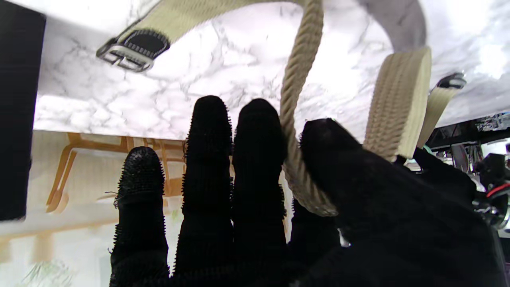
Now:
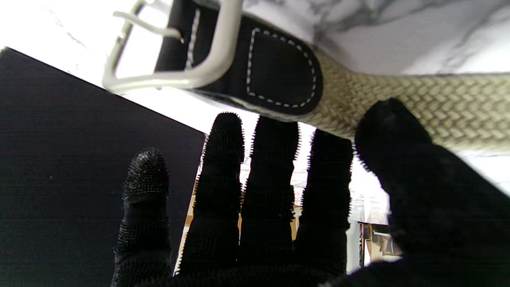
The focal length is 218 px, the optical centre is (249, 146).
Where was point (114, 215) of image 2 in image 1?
out of view
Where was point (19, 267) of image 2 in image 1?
out of view
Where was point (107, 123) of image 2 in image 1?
out of view
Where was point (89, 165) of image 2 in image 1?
out of view
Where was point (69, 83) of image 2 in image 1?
out of view
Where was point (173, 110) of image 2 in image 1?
out of view
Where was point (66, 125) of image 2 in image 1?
out of view
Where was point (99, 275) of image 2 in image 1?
out of view
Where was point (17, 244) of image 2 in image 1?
out of view
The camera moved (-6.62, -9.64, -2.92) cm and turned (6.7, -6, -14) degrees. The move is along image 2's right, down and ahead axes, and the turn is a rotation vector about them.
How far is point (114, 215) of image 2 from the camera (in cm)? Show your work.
In image 1: out of view, so can't triangulate
Depth ≈ 15.2 cm
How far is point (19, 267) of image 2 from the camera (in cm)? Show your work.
In image 1: out of view, so can't triangulate
Depth ≈ 11.8 cm
